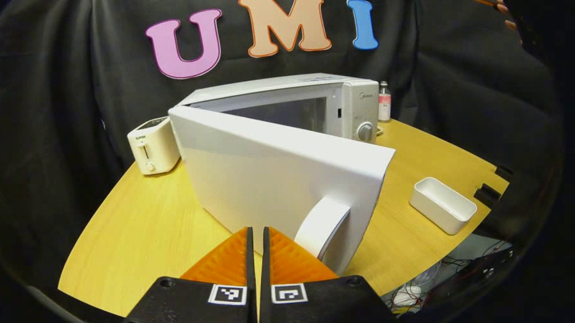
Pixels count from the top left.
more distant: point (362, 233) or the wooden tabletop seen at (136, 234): the wooden tabletop seen at (136, 234)
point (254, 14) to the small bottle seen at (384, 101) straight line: 63.2 cm
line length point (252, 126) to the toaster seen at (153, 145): 46.9 cm
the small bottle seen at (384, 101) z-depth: 72.6 cm
